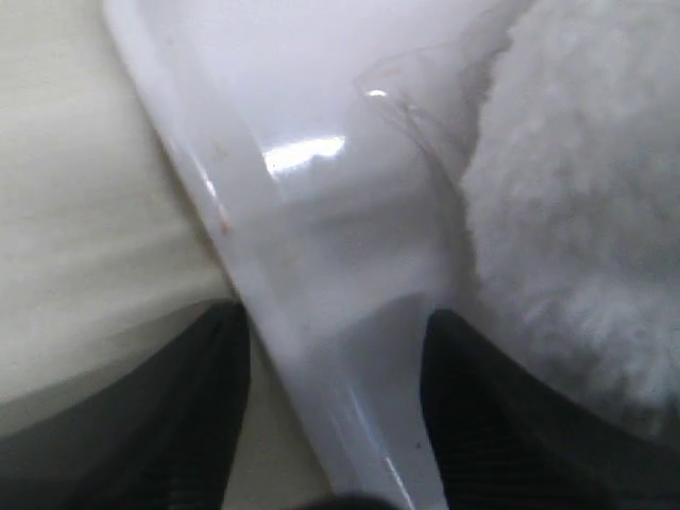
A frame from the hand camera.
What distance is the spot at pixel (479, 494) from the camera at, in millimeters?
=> 84mm.
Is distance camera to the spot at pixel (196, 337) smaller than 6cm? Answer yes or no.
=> No.
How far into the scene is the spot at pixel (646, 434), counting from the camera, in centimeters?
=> 8.7cm.
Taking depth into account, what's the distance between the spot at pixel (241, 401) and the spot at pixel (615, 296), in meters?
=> 0.083m.
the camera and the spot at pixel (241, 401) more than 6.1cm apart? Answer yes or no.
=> Yes.
